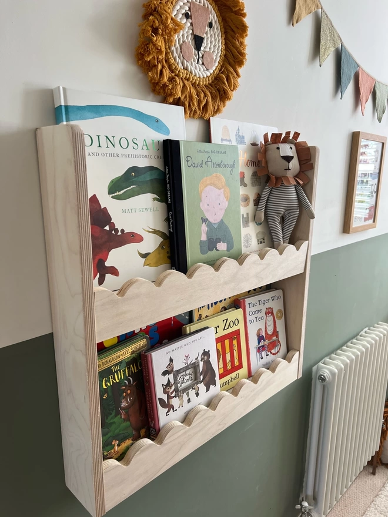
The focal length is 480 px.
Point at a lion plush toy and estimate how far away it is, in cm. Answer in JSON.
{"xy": [284, 184], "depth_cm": 98.4}
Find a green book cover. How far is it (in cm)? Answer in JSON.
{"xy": [210, 201], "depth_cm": 86.5}
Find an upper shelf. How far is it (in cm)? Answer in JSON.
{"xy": [191, 288], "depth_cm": 80.9}
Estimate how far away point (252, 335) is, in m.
1.030
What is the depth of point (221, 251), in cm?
90.6
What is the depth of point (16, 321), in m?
0.714
